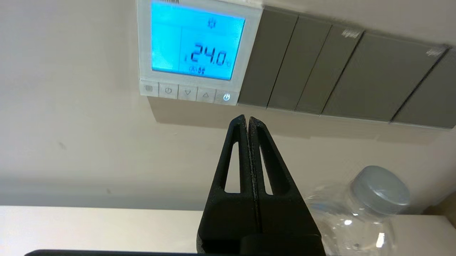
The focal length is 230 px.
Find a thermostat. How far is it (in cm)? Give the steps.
Pixel: (197, 33)
Opposite edges: (138, 47), (250, 54)
Size in the image = sqrt((250 - 138)**2 + (54 - 47)**2) = 112 px
Real size ~ 8.4 cm
Depth = focal length * real size / size in the image = 230 * 8.4 / 112 = 17.2 cm
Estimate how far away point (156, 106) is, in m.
0.23
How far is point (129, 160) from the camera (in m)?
0.28
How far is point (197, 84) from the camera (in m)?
0.20
